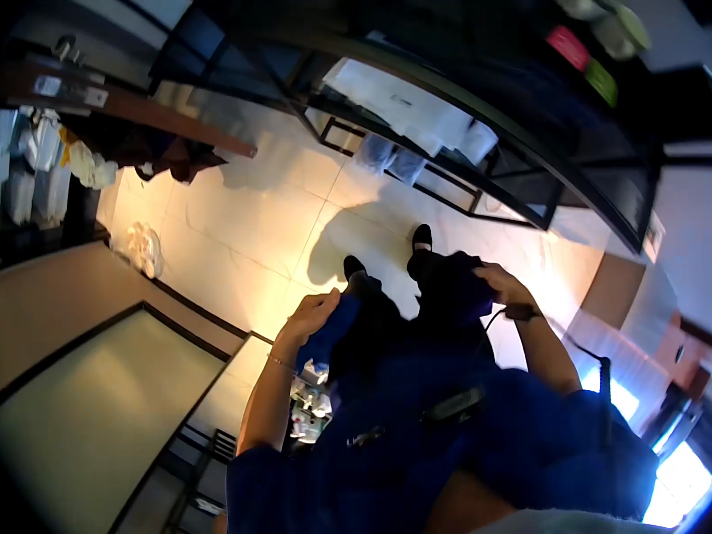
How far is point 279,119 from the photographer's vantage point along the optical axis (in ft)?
3.446

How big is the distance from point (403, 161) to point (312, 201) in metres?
0.416

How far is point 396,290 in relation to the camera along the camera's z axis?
117.5cm

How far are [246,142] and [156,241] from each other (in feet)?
2.242

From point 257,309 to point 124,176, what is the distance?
3.581 feet

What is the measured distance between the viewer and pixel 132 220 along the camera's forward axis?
1.151 meters

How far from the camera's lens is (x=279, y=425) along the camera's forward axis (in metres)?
0.359

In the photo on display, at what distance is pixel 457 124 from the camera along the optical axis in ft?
1.629

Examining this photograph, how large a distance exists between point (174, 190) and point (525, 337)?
1.475m

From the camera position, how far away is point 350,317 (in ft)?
1.752

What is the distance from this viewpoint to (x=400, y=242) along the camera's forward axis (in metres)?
1.141

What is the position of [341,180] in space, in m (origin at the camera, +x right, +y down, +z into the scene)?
(-0.061, -0.358, 1.094)

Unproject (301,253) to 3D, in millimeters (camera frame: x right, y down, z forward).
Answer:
(-236, -60, 1171)

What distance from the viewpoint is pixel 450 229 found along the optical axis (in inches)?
44.32

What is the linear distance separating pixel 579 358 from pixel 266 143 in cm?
210.2

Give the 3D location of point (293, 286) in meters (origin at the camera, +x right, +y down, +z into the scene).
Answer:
(-0.281, 0.089, 1.207)

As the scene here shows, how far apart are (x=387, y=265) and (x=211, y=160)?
2.700 ft

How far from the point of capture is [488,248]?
1.140m
